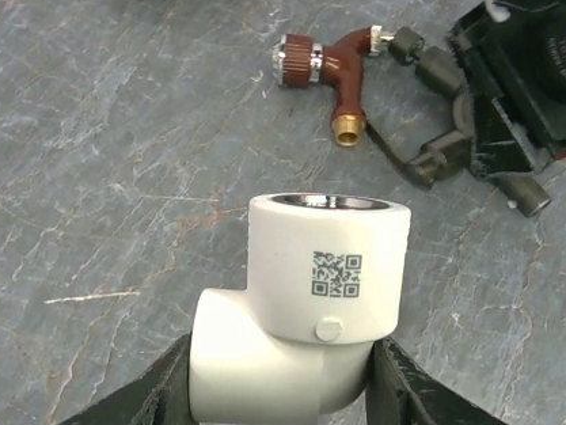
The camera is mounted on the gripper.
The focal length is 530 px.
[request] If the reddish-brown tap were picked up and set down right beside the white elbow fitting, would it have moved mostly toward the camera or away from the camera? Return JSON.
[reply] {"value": "toward the camera"}
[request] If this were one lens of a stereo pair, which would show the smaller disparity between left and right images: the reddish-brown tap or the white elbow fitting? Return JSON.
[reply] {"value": "the reddish-brown tap"}
